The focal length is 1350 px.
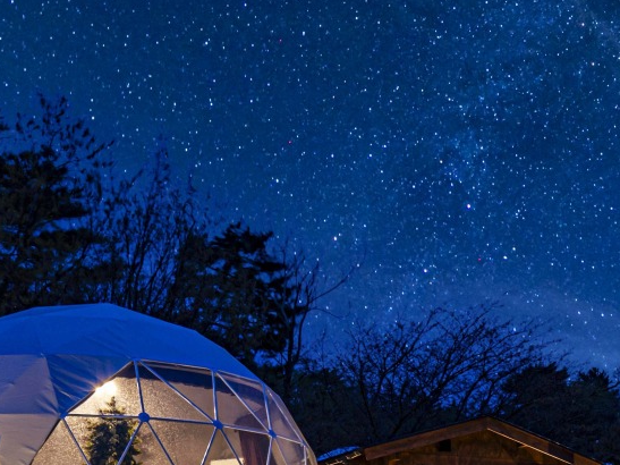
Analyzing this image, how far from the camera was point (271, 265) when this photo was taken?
43310 millimetres

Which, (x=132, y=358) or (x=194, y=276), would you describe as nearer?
(x=132, y=358)

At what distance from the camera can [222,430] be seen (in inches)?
751

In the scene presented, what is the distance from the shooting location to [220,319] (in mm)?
31149

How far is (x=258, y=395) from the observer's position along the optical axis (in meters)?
20.5

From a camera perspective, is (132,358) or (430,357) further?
(430,357)

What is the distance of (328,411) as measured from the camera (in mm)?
34335

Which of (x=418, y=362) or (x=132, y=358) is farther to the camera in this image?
(x=418, y=362)

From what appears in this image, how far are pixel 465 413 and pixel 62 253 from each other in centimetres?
1060

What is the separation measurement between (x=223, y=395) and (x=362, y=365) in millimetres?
14793

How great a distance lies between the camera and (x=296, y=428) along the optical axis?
21023mm

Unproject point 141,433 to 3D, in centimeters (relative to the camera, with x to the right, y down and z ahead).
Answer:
(-221, 267, 1821)

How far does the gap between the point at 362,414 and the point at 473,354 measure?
3.34 meters

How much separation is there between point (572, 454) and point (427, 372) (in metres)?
12.0

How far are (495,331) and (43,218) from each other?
1117cm

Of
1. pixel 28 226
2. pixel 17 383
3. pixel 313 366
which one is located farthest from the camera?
pixel 313 366

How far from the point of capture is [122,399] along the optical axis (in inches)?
733

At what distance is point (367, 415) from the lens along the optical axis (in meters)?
34.0

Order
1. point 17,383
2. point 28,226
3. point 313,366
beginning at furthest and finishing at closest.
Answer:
point 313,366, point 28,226, point 17,383

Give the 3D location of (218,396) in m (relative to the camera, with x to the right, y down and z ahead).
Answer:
(-1.29, 2.36, 19.61)

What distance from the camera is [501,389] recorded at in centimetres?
3371

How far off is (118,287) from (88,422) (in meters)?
13.4

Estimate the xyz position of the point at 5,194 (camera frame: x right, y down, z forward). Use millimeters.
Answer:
(-6471, -806, 29929)
